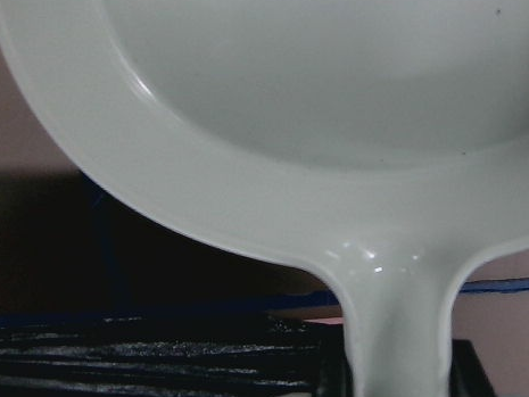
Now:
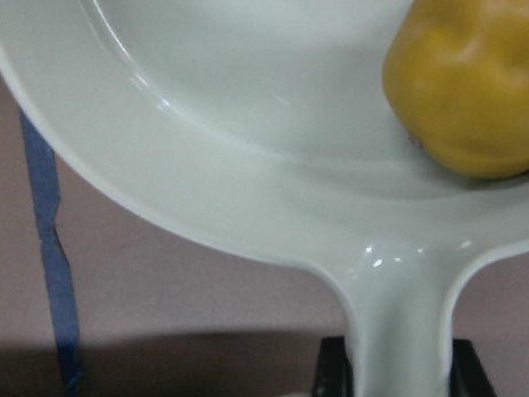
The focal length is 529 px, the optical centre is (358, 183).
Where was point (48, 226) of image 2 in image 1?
hidden
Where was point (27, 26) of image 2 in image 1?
out of view
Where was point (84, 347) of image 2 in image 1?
hidden
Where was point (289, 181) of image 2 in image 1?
out of view
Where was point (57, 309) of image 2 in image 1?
hidden
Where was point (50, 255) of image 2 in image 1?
hidden
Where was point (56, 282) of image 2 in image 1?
hidden
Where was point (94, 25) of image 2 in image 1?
out of view
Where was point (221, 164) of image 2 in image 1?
out of view
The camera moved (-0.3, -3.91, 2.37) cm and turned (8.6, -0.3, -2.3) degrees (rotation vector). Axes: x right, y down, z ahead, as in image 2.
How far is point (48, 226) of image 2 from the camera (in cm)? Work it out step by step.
Same point in image 1: hidden, so can't triangulate
Depth by eye ≈ 19.8 cm
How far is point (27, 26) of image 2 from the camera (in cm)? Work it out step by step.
Same point in image 1: out of view, so can't triangulate
Depth by eye ≈ 13.8 cm
